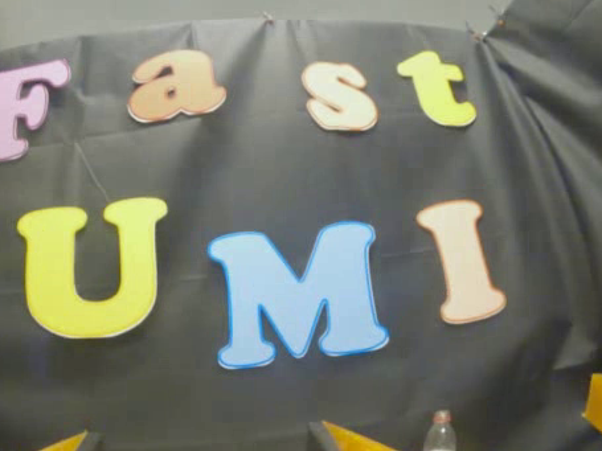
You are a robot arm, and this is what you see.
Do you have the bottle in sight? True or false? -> true
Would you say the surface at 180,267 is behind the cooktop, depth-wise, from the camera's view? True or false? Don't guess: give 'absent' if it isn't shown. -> absent
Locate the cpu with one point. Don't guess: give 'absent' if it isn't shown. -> absent
